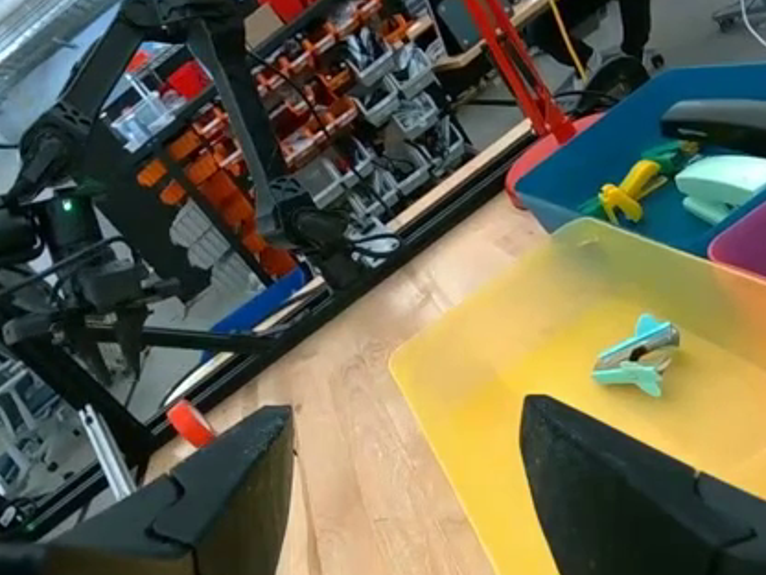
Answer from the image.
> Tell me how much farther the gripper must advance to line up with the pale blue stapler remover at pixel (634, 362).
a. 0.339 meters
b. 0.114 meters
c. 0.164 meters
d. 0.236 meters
d. 0.236 meters
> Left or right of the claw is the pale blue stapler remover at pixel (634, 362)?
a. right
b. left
a. right
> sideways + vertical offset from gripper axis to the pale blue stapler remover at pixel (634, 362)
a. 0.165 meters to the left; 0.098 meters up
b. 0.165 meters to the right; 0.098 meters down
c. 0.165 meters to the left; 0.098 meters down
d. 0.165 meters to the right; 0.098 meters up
b. 0.165 meters to the right; 0.098 meters down
